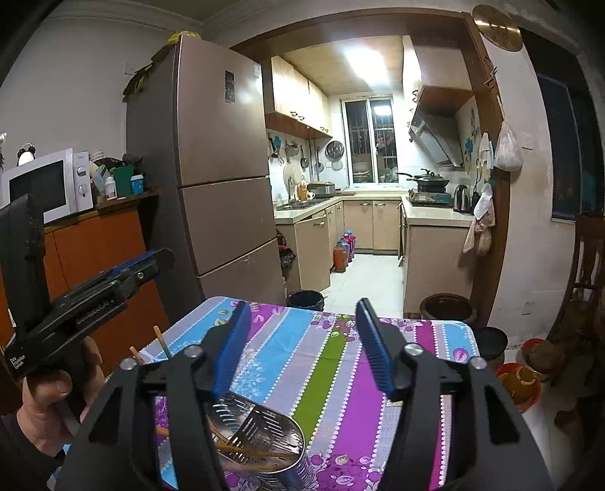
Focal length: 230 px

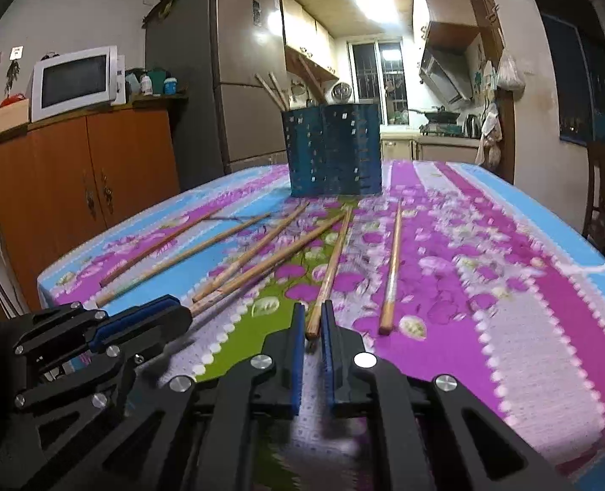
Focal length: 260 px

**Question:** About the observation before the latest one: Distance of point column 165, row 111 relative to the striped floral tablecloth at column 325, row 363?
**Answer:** 1.033 m.

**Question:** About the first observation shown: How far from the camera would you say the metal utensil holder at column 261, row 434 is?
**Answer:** 0.236 m.

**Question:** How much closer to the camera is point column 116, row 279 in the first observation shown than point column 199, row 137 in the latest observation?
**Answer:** 0.923 m.

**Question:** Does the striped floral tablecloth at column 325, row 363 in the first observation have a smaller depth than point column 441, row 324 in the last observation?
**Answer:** No.

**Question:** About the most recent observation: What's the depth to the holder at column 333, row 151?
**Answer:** 0.351 m.

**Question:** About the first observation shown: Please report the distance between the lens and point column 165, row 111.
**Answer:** 0.692 m.

